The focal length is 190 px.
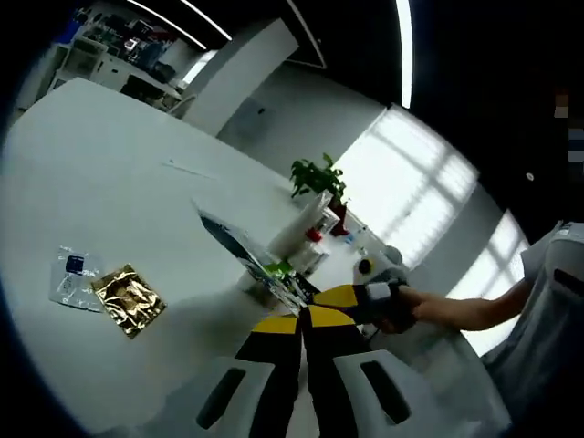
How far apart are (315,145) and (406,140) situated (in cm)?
139.9

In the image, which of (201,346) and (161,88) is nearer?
(201,346)

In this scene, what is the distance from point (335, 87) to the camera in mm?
2731

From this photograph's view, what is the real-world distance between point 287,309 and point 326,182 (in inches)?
34.27

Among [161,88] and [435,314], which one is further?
[161,88]

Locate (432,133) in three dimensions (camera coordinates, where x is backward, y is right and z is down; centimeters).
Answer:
(-214.0, 202.7, -126.8)

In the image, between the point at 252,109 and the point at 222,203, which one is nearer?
the point at 222,203

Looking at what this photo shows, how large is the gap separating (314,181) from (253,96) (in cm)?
323.3

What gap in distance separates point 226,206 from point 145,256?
0.286 m

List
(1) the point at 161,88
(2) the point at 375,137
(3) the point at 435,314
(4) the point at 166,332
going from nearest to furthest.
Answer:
1. (4) the point at 166,332
2. (3) the point at 435,314
3. (1) the point at 161,88
4. (2) the point at 375,137

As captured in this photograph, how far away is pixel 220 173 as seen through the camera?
604 millimetres

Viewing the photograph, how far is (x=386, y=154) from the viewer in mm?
2425

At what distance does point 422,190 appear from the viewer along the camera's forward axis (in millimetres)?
2202

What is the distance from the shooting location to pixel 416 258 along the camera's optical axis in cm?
217.8

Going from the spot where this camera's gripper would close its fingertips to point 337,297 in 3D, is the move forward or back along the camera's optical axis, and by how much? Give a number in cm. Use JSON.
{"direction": "forward", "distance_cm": 5.9}

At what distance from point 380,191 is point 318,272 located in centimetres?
226.3

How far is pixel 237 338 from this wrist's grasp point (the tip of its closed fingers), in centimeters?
12.9

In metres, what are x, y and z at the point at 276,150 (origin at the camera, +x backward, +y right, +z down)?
(-2.991, -0.308, -1.116)

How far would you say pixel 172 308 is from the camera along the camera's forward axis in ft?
0.518

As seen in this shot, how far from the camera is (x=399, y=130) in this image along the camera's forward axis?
92.65 inches

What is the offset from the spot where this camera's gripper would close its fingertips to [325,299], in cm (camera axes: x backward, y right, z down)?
(-5.5, 3.2, 3.0)

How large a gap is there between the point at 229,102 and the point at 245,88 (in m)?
0.329

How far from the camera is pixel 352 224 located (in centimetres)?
249.2

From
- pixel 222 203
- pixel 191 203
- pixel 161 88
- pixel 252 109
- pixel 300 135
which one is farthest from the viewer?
pixel 252 109

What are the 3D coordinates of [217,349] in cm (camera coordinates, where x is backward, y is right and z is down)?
(-15.7, -8.2, 13.8)

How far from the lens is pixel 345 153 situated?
103.88 inches

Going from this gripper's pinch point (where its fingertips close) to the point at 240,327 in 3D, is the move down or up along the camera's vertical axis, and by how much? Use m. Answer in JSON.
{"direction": "down", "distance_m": 0.084}
